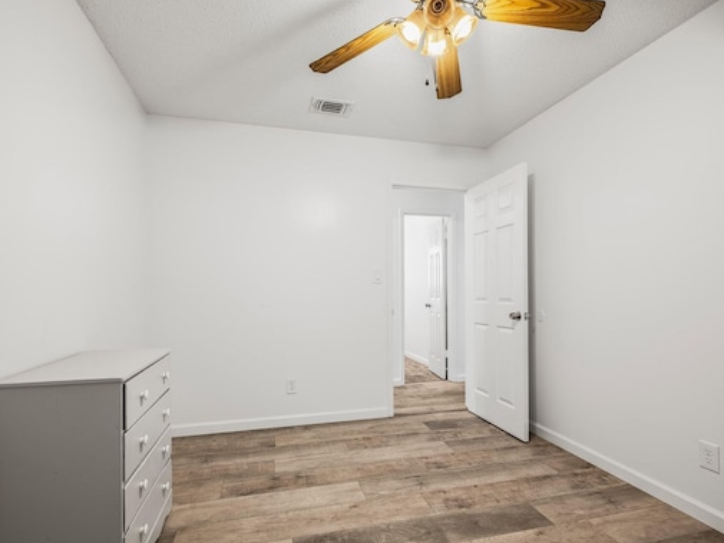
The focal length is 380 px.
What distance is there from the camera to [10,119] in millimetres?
1372

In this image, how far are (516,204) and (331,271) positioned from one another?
1.59m

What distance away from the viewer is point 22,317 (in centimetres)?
141

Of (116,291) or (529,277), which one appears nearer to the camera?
(116,291)

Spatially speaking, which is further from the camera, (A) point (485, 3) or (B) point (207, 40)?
(B) point (207, 40)

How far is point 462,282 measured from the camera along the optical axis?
494 cm

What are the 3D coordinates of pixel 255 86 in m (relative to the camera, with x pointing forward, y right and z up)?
(2.64, -0.72, 1.25)

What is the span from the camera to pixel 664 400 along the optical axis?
2134mm

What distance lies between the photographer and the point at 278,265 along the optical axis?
10.7ft

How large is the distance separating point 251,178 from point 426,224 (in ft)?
11.1

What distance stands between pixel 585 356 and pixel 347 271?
191 cm

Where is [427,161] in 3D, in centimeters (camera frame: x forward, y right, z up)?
(367, 62, 104)

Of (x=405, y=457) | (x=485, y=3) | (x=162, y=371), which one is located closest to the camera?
(x=485, y=3)

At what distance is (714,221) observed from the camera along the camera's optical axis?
1929 millimetres

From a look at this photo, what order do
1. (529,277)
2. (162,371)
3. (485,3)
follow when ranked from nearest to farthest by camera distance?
1. (485,3)
2. (162,371)
3. (529,277)

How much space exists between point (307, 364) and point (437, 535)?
1768mm

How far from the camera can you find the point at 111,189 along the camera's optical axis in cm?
228

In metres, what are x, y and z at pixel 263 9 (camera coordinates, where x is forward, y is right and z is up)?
(1.92, -0.49, 1.29)

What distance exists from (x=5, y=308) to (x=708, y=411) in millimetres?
3095

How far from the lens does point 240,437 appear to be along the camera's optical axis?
2.97 m

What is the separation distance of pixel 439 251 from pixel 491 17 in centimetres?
380

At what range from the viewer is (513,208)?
3.05 meters

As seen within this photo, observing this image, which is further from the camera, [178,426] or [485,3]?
[178,426]
